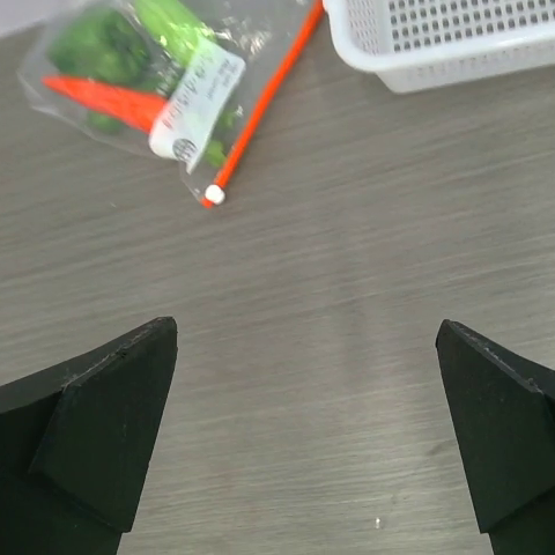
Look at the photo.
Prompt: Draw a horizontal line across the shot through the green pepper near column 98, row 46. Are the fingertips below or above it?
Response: below

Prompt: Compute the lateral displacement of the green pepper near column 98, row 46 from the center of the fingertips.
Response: 0.211 metres to the left

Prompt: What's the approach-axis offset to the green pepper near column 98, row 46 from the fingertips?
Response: 0.376 metres

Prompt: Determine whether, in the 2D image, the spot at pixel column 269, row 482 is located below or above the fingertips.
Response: below

